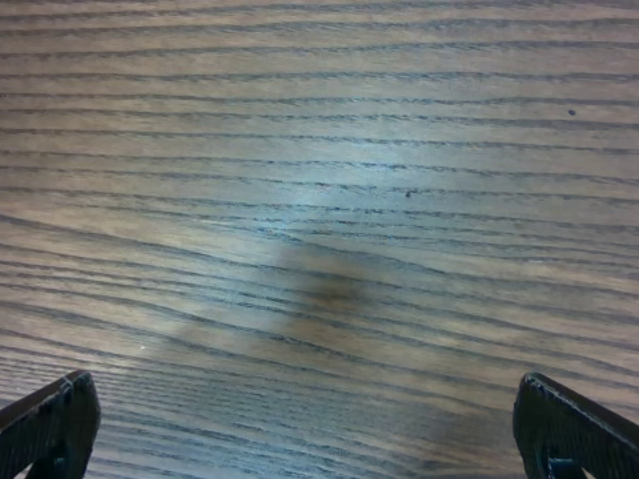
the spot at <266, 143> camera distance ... 15.7 centimeters
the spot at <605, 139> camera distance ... 15.7 centimeters
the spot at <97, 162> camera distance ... 15.6 centimeters
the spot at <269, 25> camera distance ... 15.9 centimeters
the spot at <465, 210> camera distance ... 15.6 centimeters
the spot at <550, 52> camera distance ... 15.9 centimeters
